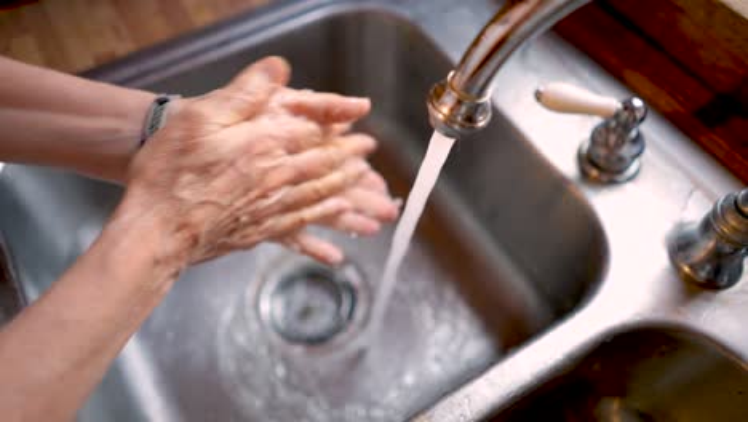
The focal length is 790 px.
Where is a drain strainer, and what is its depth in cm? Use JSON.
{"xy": [309, 302], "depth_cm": 79.3}
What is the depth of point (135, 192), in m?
0.571
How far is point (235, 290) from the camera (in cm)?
79.2
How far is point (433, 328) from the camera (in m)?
0.769
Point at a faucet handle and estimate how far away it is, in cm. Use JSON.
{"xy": [604, 136], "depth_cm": 63.2}
